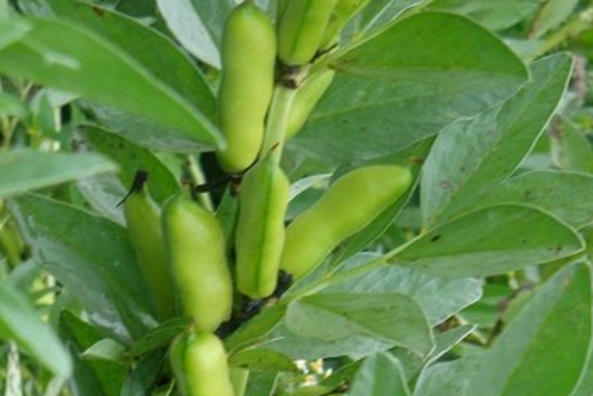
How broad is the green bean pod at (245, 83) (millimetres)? Looks like 20 millimetres.
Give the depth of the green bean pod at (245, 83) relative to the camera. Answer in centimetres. Approximately 81.1 centimetres.
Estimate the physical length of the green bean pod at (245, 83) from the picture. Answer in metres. My estimate is 0.066 metres.
